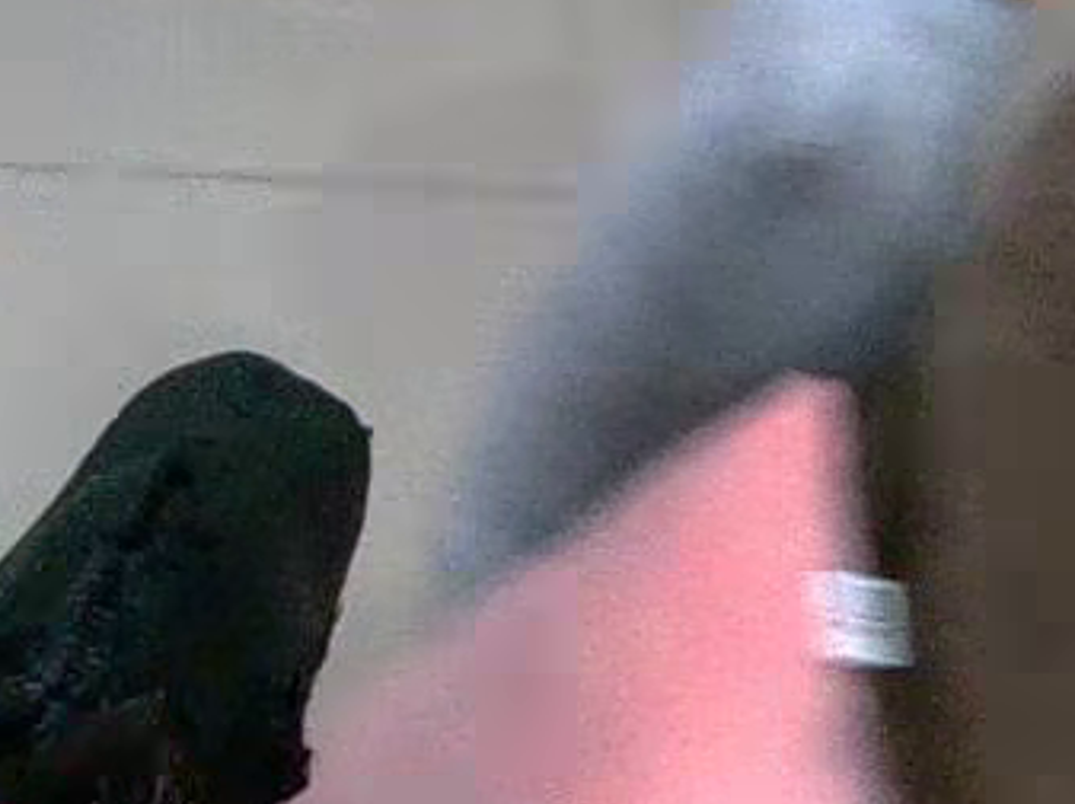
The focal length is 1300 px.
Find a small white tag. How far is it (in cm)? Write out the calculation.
Pixel: (862, 620)
Edges: (861, 573), (870, 672)
Span in pixels = sqrt((870 - 861)**2 + (672 - 573)**2) = 99 px
Actual span ~ 2.9 cm
Distance from the camera = focal length * actual span / span in pixels = 1300 * 2.9 / 99 = 38.1 cm
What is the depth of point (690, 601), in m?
0.37
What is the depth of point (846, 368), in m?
0.47
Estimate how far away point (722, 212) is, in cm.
43.3
